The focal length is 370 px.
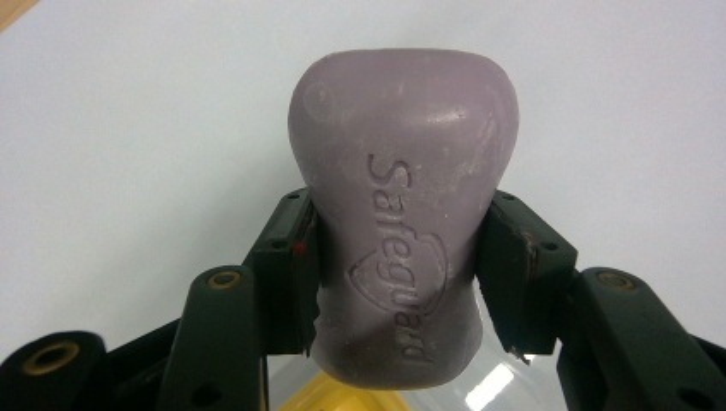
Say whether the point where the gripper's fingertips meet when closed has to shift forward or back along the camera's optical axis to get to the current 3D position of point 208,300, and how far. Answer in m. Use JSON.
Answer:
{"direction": "back", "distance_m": 0.050}

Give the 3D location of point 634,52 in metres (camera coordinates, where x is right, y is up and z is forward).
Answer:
(0.153, 0.087, 0.208)

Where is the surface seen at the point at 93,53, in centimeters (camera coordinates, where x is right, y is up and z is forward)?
(-17.4, 9.8, 23.7)

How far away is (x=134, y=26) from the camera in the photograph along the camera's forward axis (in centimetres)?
23.8

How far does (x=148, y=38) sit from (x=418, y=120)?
0.778 feet

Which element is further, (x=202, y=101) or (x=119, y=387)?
(x=202, y=101)

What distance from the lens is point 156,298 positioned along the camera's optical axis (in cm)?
20.5

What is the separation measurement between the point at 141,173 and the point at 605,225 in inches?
10.26

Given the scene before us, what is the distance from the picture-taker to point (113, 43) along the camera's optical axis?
0.237 metres

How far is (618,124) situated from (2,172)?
1.190 feet

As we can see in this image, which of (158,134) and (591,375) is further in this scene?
(158,134)

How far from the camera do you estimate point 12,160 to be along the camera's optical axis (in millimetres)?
228

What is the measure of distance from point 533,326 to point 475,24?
19.7cm

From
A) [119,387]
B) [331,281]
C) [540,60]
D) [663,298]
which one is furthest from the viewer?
[540,60]

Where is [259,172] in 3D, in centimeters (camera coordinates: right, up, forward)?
(-5.9, 1.9, 21.3)

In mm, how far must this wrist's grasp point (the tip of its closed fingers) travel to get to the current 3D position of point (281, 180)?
114

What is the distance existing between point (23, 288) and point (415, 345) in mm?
241

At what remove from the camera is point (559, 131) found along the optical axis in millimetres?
203

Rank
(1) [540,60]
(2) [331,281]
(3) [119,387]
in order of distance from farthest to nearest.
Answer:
(1) [540,60] > (2) [331,281] > (3) [119,387]

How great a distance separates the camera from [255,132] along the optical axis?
0.218 meters

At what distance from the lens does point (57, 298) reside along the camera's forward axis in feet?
0.687

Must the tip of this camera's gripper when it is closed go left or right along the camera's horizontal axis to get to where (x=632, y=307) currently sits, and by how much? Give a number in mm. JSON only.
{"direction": "right", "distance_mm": 35}

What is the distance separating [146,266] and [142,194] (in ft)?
0.138

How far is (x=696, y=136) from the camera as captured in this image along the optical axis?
0.648 ft

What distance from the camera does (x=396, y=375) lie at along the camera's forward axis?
0.314 ft

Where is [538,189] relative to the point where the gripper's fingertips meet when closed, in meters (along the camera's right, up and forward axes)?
(0.084, 0.016, 0.085)
